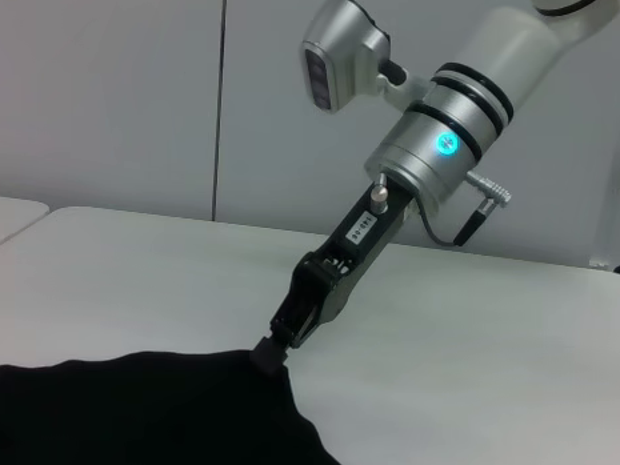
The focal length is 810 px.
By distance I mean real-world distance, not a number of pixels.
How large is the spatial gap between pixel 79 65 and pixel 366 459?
53.3 cm

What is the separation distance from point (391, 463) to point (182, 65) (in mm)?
489

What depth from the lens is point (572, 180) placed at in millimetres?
806

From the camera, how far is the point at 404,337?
0.617 metres

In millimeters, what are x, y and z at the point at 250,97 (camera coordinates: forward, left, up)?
(812, 60, 135)

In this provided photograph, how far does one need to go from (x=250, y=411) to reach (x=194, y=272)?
24.9cm

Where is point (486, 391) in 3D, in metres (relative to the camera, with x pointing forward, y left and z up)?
(0.550, -0.116, -0.105)

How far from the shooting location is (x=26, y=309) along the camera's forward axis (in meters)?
0.598

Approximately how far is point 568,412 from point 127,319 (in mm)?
311

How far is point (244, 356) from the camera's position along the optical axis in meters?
0.532

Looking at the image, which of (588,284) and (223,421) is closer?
(223,421)

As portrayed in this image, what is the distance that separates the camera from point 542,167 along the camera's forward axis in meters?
0.805

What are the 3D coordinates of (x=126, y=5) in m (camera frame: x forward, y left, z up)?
(0.794, 0.181, 0.224)

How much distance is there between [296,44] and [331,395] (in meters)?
0.393

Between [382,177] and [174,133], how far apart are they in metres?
0.421

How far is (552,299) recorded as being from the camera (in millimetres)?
720

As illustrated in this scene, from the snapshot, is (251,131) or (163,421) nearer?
(163,421)

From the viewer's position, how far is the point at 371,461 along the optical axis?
1.506 feet

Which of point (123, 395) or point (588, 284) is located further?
point (588, 284)

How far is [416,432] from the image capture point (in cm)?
49.3

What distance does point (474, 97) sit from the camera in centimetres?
46.2
